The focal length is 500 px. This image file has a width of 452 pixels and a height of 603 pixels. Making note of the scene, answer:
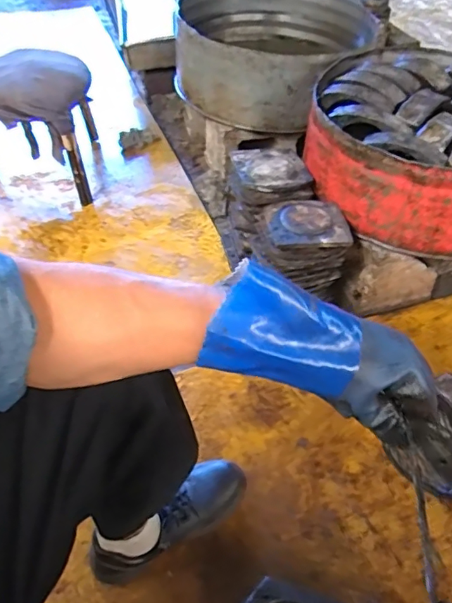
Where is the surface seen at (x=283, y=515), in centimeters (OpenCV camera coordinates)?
(10.1, 37.1, 84.8)

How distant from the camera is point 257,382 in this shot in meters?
1.032

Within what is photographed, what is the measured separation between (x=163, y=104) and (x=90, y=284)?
5.067 feet

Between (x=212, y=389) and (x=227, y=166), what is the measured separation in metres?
0.703

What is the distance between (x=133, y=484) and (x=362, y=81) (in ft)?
3.372

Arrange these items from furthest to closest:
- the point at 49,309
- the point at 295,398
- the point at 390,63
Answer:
the point at 390,63
the point at 295,398
the point at 49,309

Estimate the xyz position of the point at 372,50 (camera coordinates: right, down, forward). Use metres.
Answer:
(0.364, -0.621, 1.249)

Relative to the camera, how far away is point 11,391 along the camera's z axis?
367 millimetres

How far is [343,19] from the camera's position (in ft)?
5.171

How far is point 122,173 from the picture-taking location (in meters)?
1.560

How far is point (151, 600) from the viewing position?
30.18 inches

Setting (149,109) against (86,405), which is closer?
(86,405)

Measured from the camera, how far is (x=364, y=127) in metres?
1.024

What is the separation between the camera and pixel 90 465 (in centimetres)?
45.0

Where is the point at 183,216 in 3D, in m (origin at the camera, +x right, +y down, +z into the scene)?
(-0.121, -0.240, 1.433)

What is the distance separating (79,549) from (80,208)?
0.961m

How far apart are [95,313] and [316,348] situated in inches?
6.78

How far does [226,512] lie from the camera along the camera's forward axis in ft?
2.723

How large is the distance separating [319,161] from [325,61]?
312mm

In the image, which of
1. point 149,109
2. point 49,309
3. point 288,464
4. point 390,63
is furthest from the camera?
point 149,109

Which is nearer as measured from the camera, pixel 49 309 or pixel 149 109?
pixel 49 309

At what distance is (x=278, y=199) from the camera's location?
3.470 ft

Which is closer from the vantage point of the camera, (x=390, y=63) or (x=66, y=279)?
(x=66, y=279)
